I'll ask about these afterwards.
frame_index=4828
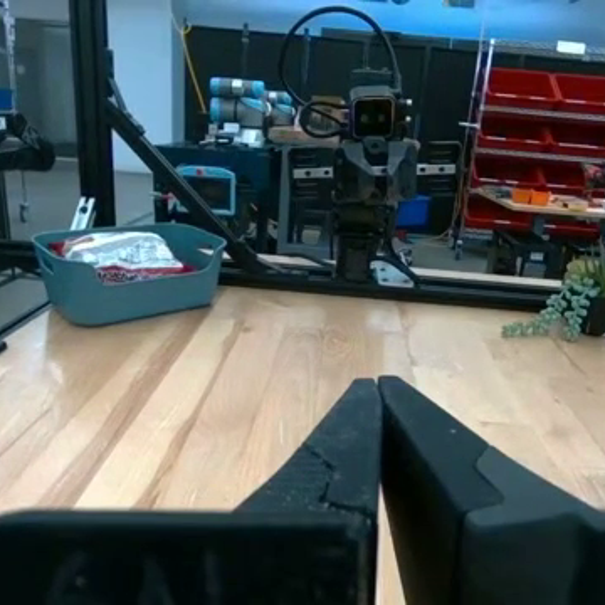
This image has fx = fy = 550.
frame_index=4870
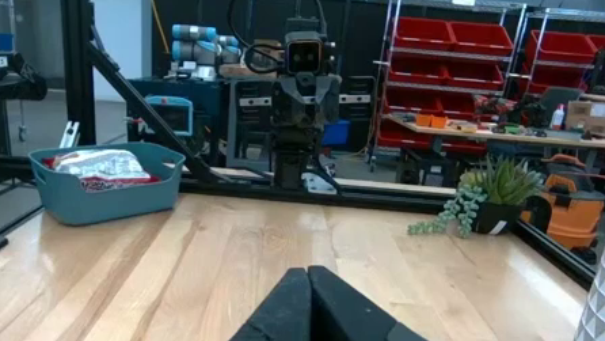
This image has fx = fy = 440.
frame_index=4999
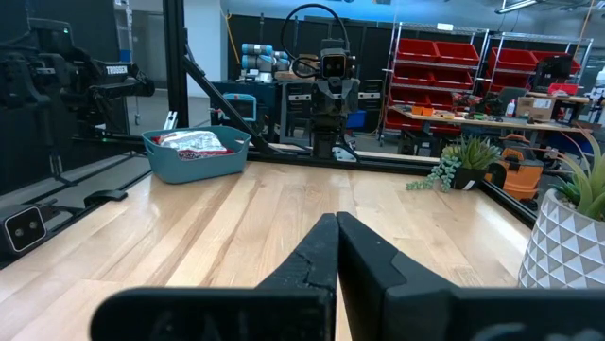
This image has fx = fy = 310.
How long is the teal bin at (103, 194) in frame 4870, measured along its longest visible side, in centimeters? 19.5
